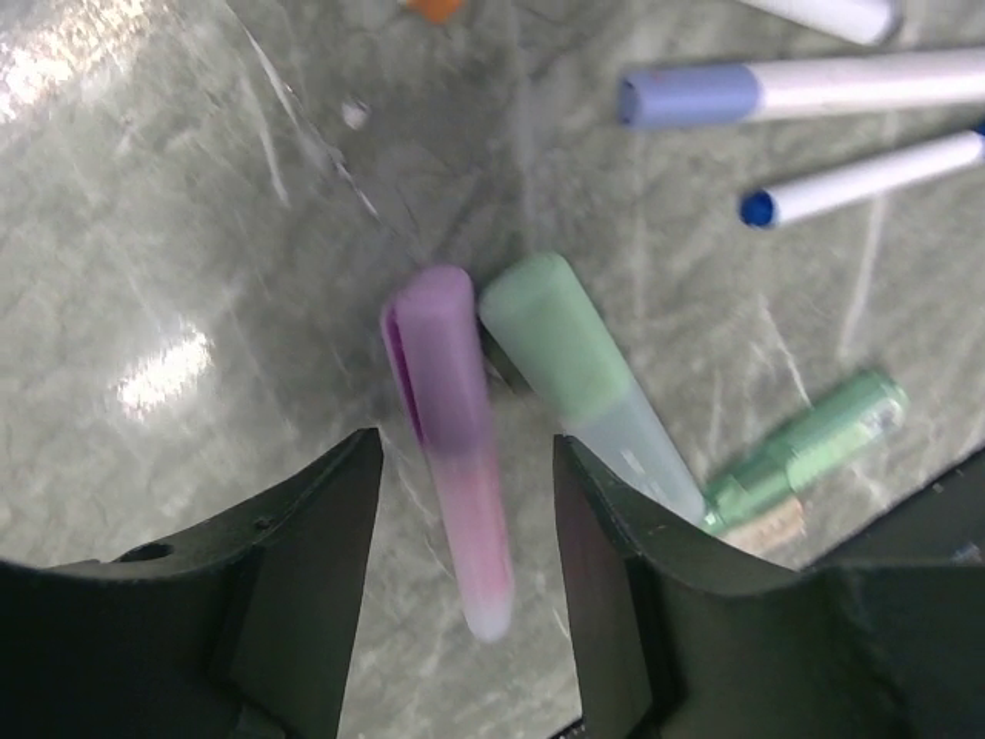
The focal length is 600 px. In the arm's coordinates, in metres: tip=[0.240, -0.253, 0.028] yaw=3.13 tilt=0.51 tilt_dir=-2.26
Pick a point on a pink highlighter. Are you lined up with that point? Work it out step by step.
Pink highlighter: pixel (450, 447)
Spot straight below the gripper: (466, 444)
Error right in the image ~ -0.005 m
Error up in the image ~ 0.002 m
Image right, in the arm's axes = (cos(yaw), sin(yaw)) = (cos(3.13), sin(3.13)) = (-1.000, 0.012)
Image up, in the arm's axes = (-sin(yaw), cos(yaw)) = (-0.012, -1.000)
Move = error right * image right + error up * image up = -0.005 * (-1.000, 0.012) + 0.002 * (-0.012, -1.000) = (0.005, -0.002) m
Target = tip + move = (0.240, -0.253) + (0.005, -0.002) = (0.245, -0.255) m
Distance to move = sqrt(0.005**2 + (-0.002)**2) = 0.005 m
Lined up (within 0.02 m)? 0.005 < 0.02, so yes
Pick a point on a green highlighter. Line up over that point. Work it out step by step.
Green highlighter: pixel (577, 371)
Spot straight below the gripper: (466, 444)
Error right in the image ~ 0.028 m
Error up in the image ~ 0.016 m
Image right, in the arm's axes = (cos(yaw), sin(yaw)) = (cos(3.13), sin(3.13)) = (-1.000, 0.012)
Image up, in the arm's axes = (-sin(yaw), cos(yaw)) = (-0.012, -1.000)
Move = error right * image right + error up * image up = 0.028 * (-1.000, 0.012) + 0.016 * (-0.012, -1.000) = (-0.028, -0.016) m
Target = tip + move = (0.240, -0.253) + (-0.028, -0.016) = (0.212, -0.269) m
Distance to move = sqrt((-0.028)**2 + (-0.016)**2) = 0.032 m
Lined up already (within 0.02 m)? 0.032 >= 0.02, so no
